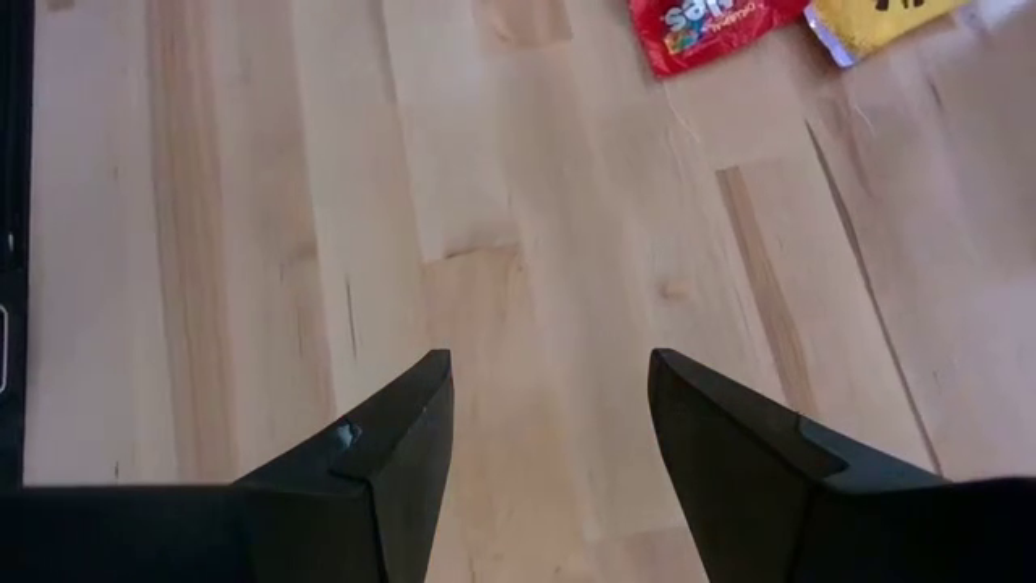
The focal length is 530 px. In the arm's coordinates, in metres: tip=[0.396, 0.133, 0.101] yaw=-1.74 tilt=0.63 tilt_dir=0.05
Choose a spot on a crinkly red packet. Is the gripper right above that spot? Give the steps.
Crinkly red packet: pixel (692, 31)
Where the gripper would land: (582, 400)
Gap right in the image: about 0.053 m
Gap up in the image: about 0.160 m
Image right, in the arm's axes = (cos(yaw), sin(yaw)) = (cos(-1.74), sin(-1.74)) = (-0.168, -0.986)
Image up, in the arm's axes = (-sin(yaw), cos(yaw)) = (0.986, -0.168)
Move = gap right * image right + gap up * image up = 0.053 * (-0.168, -0.986) + 0.160 * (0.986, -0.168) = (0.149, -0.079) m
Target = tip + move = (0.396, 0.133) + (0.149, -0.079) = (0.545, 0.054) m
Length of the move = sqrt(0.149^2 + (-0.079)^2) = 0.169 m
Lined up (within 0.02 m)? 0.169 >= 0.02, so no
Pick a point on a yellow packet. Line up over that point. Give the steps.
Yellow packet: pixel (858, 25)
Where the gripper would land: (582, 400)
Gap right in the image: about 0.122 m
Gap up in the image: about 0.157 m
Image right, in the arm's axes = (cos(yaw), sin(yaw)) = (cos(-1.74), sin(-1.74)) = (-0.168, -0.986)
Image up, in the arm's axes = (-sin(yaw), cos(yaw)) = (0.986, -0.168)
Move = gap right * image right + gap up * image up = 0.122 * (-0.168, -0.986) + 0.157 * (0.986, -0.168) = (0.134, -0.147) m
Target = tip + move = (0.396, 0.133) + (0.134, -0.147) = (0.530, -0.014) m
Length of the move = sqrt(0.134^2 + (-0.147)^2) = 0.199 m
Lined up before moving (within 0.02 m)? 0.199 >= 0.02, so no
